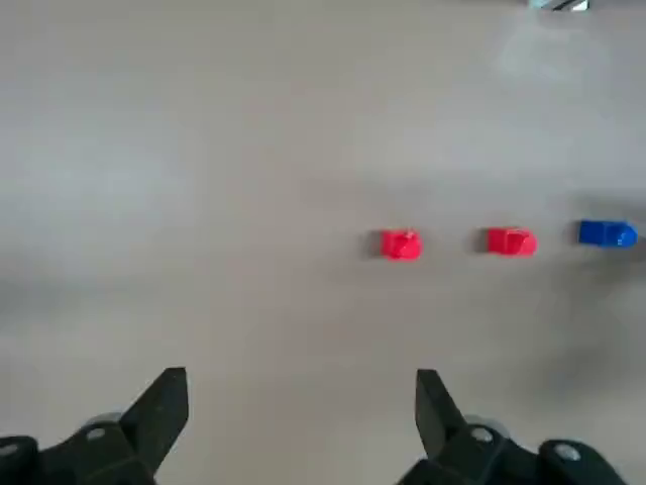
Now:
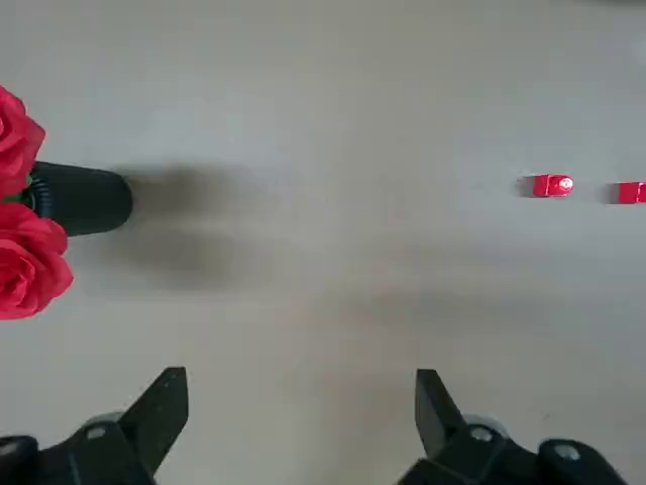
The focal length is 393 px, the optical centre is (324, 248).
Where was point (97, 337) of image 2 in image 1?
out of view
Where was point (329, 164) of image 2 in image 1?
[100, 241]
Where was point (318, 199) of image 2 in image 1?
[92, 290]
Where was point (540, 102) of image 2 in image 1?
[380, 133]
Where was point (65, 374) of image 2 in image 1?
out of view
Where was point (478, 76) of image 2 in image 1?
[294, 103]
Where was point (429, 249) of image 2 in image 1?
[257, 336]
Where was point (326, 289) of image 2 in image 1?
[125, 405]
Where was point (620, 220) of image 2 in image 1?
[492, 272]
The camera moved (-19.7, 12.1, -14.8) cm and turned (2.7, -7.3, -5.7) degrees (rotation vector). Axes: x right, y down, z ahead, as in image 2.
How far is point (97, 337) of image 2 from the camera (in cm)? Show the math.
Same point in image 1: out of view, so can't triangulate
Depth ≈ 63.6 cm
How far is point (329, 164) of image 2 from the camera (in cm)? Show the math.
Same point in image 1: (100, 241)
Lens distortion: small
With the camera's turn undone = (100, 241) rotated by (-2.7, 7.3, 5.7) degrees = (163, 241)
Disparity in x = 163 - 329 = -166 px
Pixels from centre = 163 - 324 = -161 px
Depth = (focal length · move right - pixels from centre · move ahead) / disparity = (393 · (-19.7) - (-161) · (-14.8)) / (-166) = (-7742.1 - 2382.8) / (-166) = -10124.9 / (-166) = 61.0 cm
